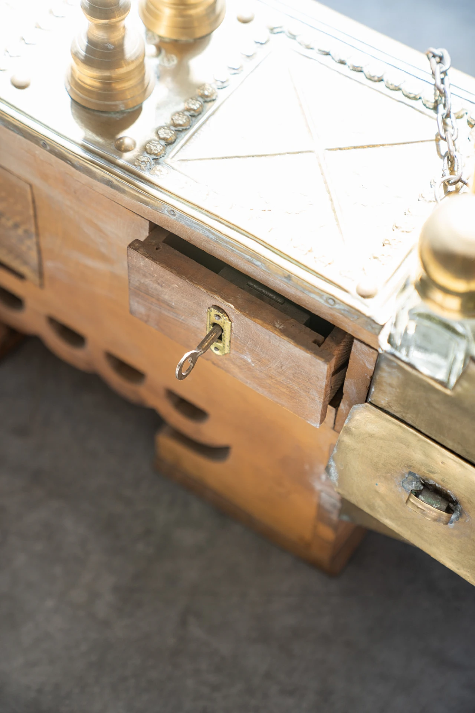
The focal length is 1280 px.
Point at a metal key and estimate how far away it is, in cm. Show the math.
Location: (197, 352)
Endpoints: (176, 376), (220, 326)
Apparent size = sqrt((220 - 176)^2 + (376 - 326)^2) = 67 px
Real size: about 4.1 cm
Distance from the camera = focal length * real size / apparent size = 1280 * 4.1 / 67 = 78.3 cm
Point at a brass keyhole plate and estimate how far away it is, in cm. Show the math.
Location: (226, 326)
Endpoints: (215, 306), (224, 354)
Apparent size = sqrt((224 - 215)^2 + (354 - 306)^2) = 49 px
Real size: about 3.0 cm
Distance from the camera = focal length * real size / apparent size = 1280 * 3.0 / 49 = 78.4 cm
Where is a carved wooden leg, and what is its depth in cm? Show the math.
Location: (268, 487)
Endpoints: (159, 431), (361, 537)
Apparent size = sqrt((361 - 159)^2 + (537 - 431)^2) = 228 px
Real size: about 17.2 cm
Distance from the camera = focal length * real size / apparent size = 1280 * 17.2 / 228 = 96.6 cm
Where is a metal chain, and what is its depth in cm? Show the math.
Location: (446, 121)
Endpoints: (439, 48), (444, 197)
Apparent size = sqrt((444 - 439)^2 + (197 - 48)^2) = 149 px
Real size: about 9.4 cm
Distance from the camera = focal length * real size / apparent size = 1280 * 9.4 / 149 = 80.8 cm
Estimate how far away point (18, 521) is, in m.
1.015
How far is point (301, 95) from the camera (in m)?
0.839
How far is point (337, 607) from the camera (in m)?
0.986
